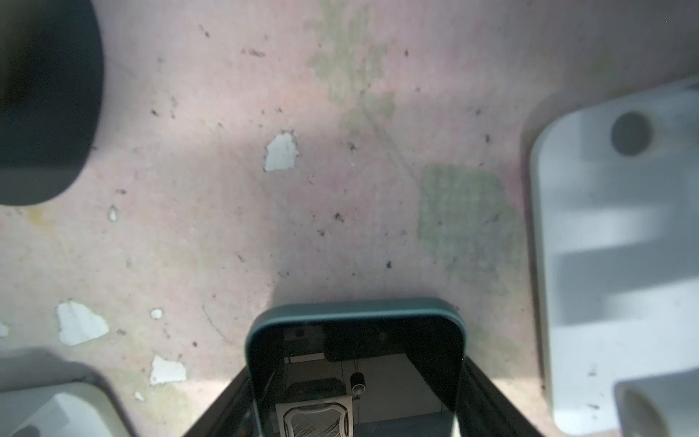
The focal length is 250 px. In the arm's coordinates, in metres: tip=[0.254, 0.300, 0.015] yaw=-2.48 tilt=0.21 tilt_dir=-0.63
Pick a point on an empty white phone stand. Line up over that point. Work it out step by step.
Empty white phone stand: pixel (612, 246)
Where the gripper would land: (352, 369)
Gap right in the image ≈ 0.086 m
Gap up in the image ≈ 0.047 m
Image right, in the arm's axes = (cos(yaw), sin(yaw)) = (cos(-2.48), sin(-2.48)) = (-0.789, -0.614)
Image up, in the arm's axes = (-sin(yaw), cos(yaw)) = (0.614, -0.789)
Move = gap right × image right + gap up × image up = 0.086 × (-0.789, -0.614) + 0.047 × (0.614, -0.789) = (-0.039, -0.090) m
Target = tip + move = (0.254, 0.300) + (-0.039, -0.090) = (0.215, 0.210) m
Length of the move = √((-0.039)² + (-0.090)²) = 0.098 m
Lined up to begin with (within 0.02 m)? 0.098 ≥ 0.02, so no
